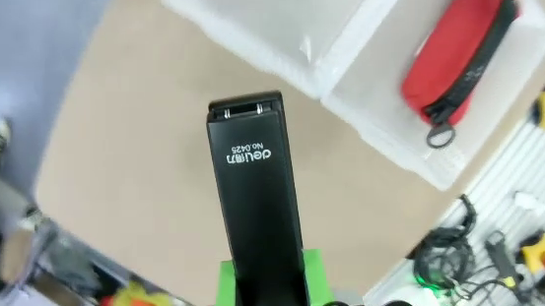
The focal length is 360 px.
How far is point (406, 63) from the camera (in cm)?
44.1
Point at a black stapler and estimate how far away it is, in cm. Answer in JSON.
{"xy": [255, 211], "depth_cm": 13.2}
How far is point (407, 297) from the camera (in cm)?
73.4
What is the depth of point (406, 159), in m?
0.42
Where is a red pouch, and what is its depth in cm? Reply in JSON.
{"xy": [460, 43], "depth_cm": 35.9}
